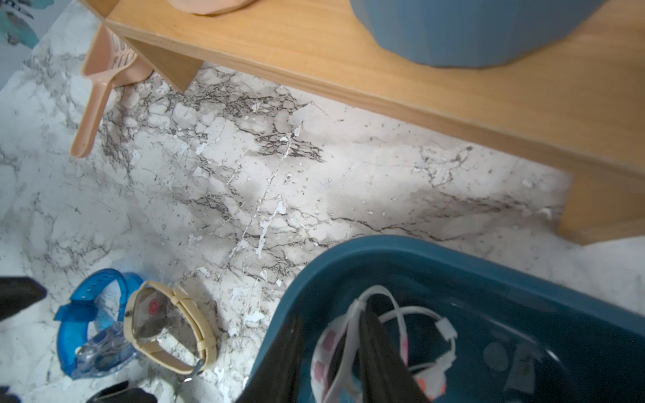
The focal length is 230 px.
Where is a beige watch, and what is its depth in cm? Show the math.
Pixel: (151, 300)
Endpoints: (129, 298), (216, 358)
Apparent span = √((216 − 129)² + (358 − 298)²) = 106 px
Real span ≈ 7.1 cm
Distance from the camera = focal length × real span ÷ apparent span = 230 × 7.1 ÷ 106 = 15.4 cm
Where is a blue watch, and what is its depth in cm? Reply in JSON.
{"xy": [92, 358], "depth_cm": 14.8}
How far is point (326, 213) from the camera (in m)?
0.172
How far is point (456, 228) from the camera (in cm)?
14.8
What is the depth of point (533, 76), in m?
0.089
